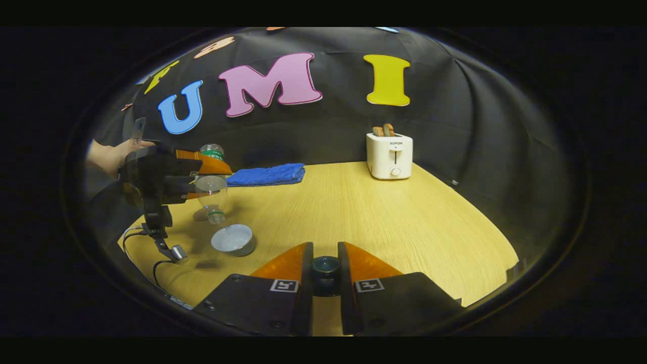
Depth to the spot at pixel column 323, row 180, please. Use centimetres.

About 55.4 centimetres from the camera.

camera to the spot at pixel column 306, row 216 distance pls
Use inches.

It's about 14.3 inches away.

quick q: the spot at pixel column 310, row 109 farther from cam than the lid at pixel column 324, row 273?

Yes

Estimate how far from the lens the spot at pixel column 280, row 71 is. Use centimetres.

Roughly 41.9 centimetres from the viewpoint.

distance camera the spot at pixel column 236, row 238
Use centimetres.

That's 25.1 centimetres.

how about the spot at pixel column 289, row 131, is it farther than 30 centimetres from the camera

Yes

